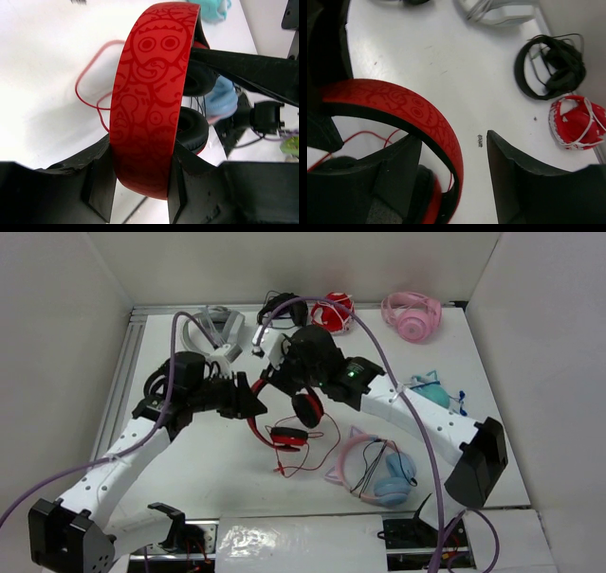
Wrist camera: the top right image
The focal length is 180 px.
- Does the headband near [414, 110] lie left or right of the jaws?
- Left.
